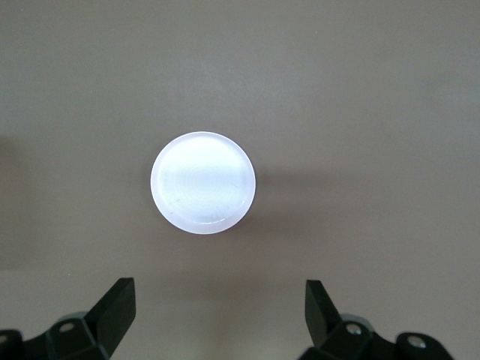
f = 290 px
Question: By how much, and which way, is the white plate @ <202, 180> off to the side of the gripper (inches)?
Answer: In the left-right direction, the white plate @ <202, 180> is displaced from the claw by 2.2 in to the left.

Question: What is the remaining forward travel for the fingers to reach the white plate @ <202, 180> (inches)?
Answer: Ignoring sideways offset, the white plate @ <202, 180> is ahead of the fingertips along the gripper's axis by 14.4 in.

